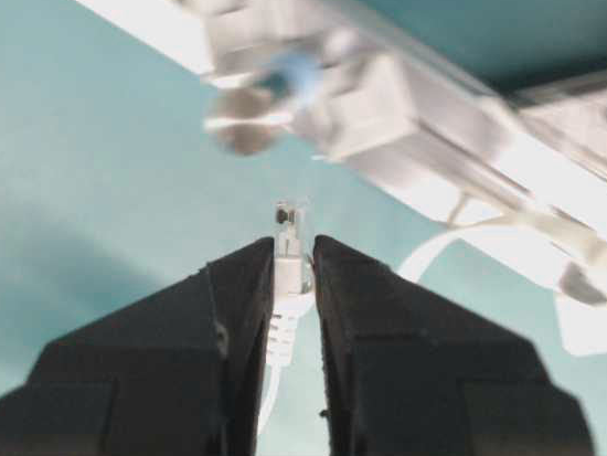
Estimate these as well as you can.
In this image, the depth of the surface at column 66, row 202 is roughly 226mm.
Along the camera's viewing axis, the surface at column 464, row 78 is 176mm out.
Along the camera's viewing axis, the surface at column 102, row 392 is 74mm out.
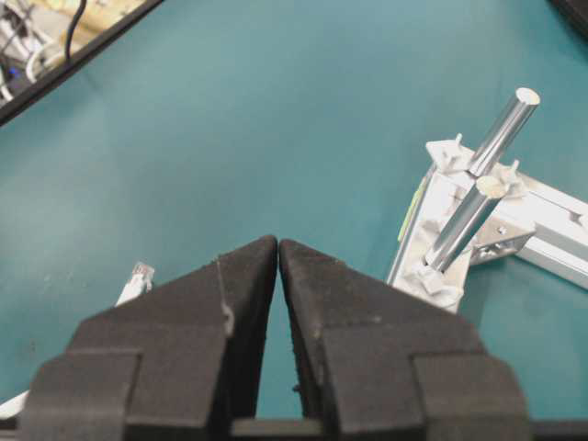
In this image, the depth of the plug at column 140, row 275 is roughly 267mm.
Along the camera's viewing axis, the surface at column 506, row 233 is 298mm out.
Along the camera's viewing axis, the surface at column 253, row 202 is 325mm out.
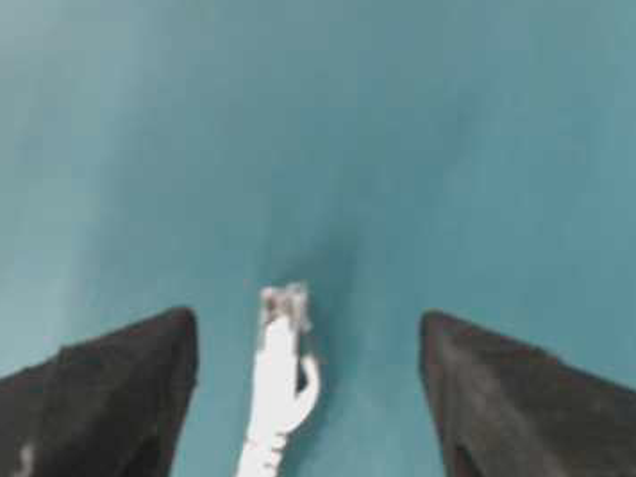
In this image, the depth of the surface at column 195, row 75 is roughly 229mm.
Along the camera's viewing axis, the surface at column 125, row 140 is 227mm out.
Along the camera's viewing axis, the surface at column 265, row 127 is 228mm out.
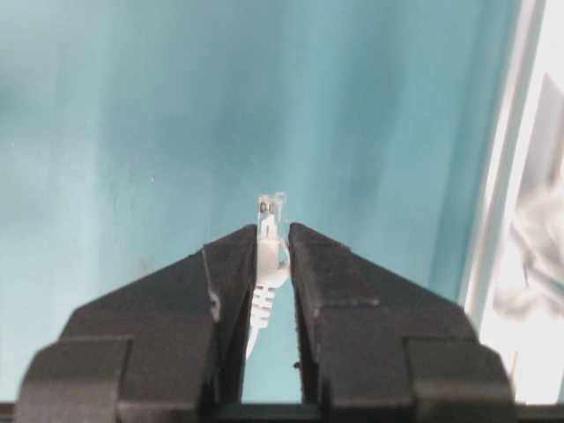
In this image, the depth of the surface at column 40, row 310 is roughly 220mm.
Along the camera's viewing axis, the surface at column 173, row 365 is 73mm out.
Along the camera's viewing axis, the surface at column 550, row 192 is 210mm out.
